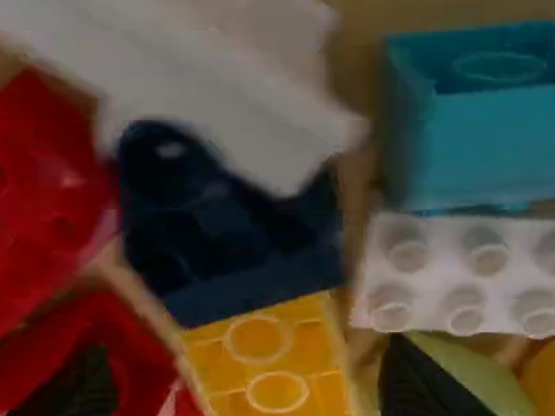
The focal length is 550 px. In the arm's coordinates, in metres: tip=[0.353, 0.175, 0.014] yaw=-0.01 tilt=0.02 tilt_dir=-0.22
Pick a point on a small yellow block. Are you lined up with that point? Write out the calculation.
Small yellow block: pixel (265, 369)
Spot straight below the gripper: (244, 319)
Offset right in the image ≈ 0.004 m
Offset up in the image ≈ -0.014 m
Image right, in the arm's axes = (cos(yaw), sin(yaw)) = (cos(-0.01), sin(-0.01)) = (1.000, -0.010)
Image up, in the arm's axes = (-sin(yaw), cos(yaw)) = (0.010, 1.000)
Move = offset right · image right + offset up · image up = 0.004 · (1.000, -0.010) + (-0.014) · (0.010, 1.000) = (0.004, -0.014) m
Goal = tip + move = (0.353, 0.175) + (0.004, -0.014) = (0.357, 0.161) m
Length of the move = √(0.004² + (-0.014)²) = 0.015 m
Lined up (within 0.02 m)? 0.015 < 0.02, so yes
